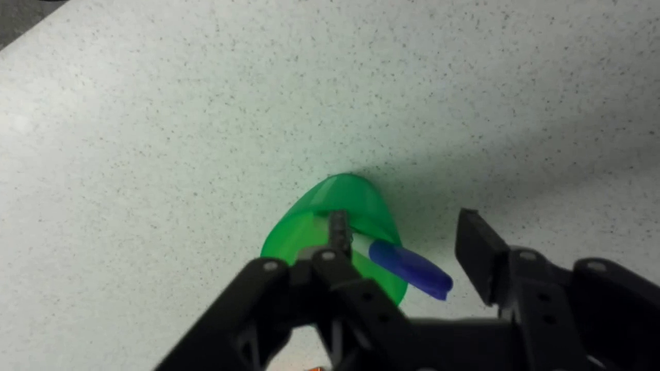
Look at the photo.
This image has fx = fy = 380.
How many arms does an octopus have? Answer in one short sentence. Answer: An octopus has eight arms.
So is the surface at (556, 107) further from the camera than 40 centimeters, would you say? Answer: no
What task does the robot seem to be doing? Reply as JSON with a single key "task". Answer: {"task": "putting a marker into a green cup or taking it out"}
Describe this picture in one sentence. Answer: A black robot gripper is over a green cup with a blue-ended marker in it, on a pale speckled surface.
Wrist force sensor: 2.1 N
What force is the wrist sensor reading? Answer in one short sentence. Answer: The wrist force sensor reads 2.1 N.
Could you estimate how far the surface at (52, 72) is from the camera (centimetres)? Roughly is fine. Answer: 26
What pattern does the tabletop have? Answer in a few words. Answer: Small dark speckles
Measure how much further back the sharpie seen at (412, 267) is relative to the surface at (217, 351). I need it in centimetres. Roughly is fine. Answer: 8
